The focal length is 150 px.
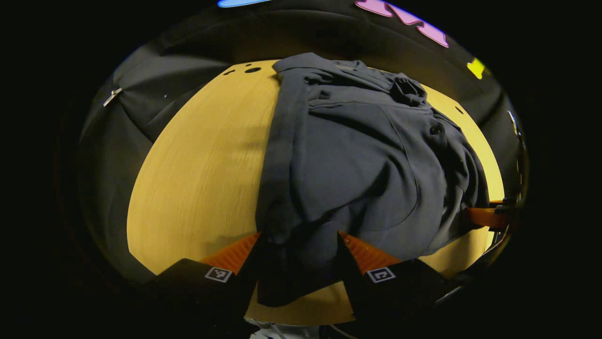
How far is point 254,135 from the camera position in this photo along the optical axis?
0.649ft

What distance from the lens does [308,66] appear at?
0.737 feet

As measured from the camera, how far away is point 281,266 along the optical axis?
0.367 ft

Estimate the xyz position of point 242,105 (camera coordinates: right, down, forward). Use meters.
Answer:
(-0.108, -0.143, 0.240)

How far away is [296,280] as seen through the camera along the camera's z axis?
0.342ft

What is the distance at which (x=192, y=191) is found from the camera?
15.5 centimetres

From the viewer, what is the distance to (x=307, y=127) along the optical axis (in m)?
0.196

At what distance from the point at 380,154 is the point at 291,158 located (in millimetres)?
114

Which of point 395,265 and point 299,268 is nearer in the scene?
point 395,265

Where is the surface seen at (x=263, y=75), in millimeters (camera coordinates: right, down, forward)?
(-100, -296, 316)

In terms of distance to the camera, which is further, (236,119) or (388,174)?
(236,119)

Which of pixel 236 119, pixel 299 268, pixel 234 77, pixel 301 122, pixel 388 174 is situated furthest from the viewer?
pixel 234 77

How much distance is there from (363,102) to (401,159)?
0.119m

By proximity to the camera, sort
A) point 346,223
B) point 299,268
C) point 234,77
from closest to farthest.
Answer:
point 299,268 → point 346,223 → point 234,77

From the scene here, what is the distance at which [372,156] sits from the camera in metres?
0.174

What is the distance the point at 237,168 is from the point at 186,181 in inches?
3.19

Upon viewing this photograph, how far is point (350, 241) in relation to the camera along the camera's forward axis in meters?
0.110

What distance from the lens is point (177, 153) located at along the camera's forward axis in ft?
0.619

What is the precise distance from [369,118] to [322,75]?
0.496 ft

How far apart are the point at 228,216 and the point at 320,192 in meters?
0.103

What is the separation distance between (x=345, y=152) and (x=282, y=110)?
107mm

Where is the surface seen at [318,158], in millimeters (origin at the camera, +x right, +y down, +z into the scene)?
(20, -18, 173)
